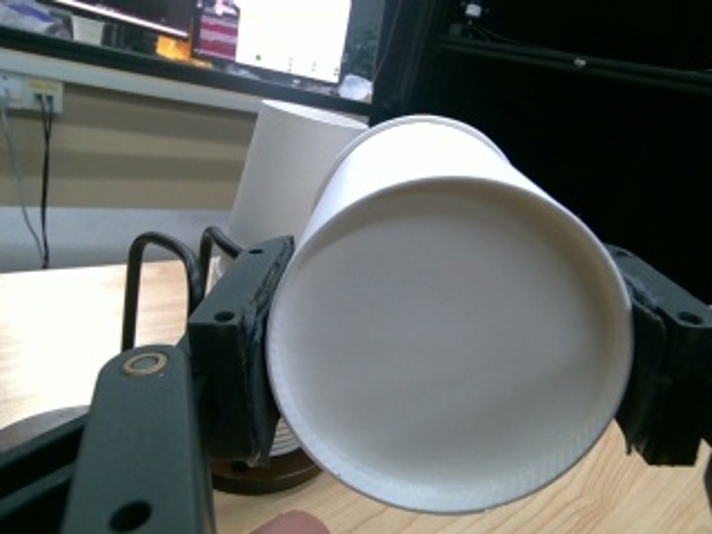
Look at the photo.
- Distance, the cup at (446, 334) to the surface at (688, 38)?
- Approximately 1.233 m
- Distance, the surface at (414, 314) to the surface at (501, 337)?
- Approximately 0.015 m
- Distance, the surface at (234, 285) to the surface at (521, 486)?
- Approximately 0.060 m
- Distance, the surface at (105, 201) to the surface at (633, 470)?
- Approximately 1.523 m
